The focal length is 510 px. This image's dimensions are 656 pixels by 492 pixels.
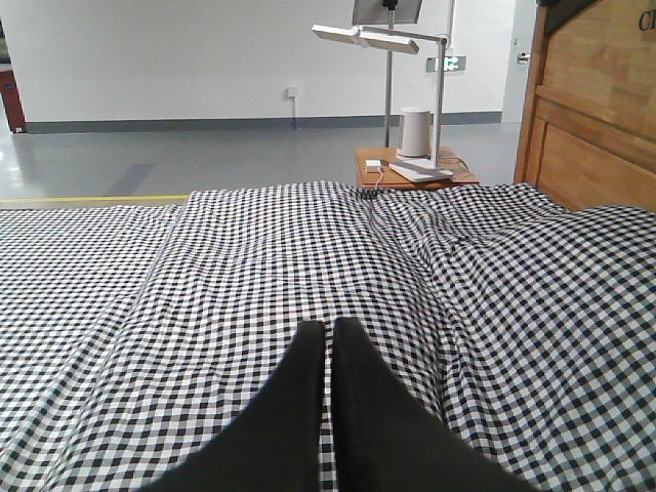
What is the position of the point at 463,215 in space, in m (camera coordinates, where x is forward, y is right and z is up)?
(1.349, 0.363, 0.039)

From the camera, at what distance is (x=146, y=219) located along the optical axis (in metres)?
1.436

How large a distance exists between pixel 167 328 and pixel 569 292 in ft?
2.069

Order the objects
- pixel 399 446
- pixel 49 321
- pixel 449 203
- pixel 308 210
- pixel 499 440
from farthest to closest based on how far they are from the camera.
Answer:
pixel 449 203
pixel 308 210
pixel 49 321
pixel 499 440
pixel 399 446

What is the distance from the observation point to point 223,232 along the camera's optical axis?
121.2 centimetres

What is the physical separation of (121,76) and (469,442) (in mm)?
4689

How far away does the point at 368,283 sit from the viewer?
3.008 ft

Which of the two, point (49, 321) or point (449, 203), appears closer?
point (49, 321)

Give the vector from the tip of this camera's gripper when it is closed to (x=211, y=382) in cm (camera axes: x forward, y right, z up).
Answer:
(56.3, -15.5, -17.5)

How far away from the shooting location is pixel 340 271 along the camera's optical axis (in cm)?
95.8

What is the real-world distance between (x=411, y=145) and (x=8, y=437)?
5.162 ft

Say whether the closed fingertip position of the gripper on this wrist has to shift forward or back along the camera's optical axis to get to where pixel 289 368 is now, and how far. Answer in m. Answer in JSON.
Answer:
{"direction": "back", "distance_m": 0.030}

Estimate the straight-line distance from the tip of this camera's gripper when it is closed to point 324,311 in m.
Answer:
0.718

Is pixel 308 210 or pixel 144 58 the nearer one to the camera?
pixel 308 210

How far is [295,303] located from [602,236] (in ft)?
1.721

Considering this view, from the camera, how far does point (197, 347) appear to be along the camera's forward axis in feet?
2.532

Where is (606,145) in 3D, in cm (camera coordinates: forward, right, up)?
(115.7, 63.3, 19.5)

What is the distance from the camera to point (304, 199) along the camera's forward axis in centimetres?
131.6

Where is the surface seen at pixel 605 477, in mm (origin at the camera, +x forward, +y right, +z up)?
(575, 313, -279)

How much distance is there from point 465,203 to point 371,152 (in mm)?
731

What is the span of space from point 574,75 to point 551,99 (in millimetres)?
133

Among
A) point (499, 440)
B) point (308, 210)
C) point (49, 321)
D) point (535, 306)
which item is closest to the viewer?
point (499, 440)

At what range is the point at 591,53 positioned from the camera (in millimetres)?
1183

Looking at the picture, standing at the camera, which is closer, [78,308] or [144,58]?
[78,308]

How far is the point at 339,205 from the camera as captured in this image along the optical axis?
127.0 centimetres

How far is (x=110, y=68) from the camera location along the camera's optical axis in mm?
4518

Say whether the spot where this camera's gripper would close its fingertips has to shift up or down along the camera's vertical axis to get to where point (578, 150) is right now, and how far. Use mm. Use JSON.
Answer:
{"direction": "up", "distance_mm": 233}
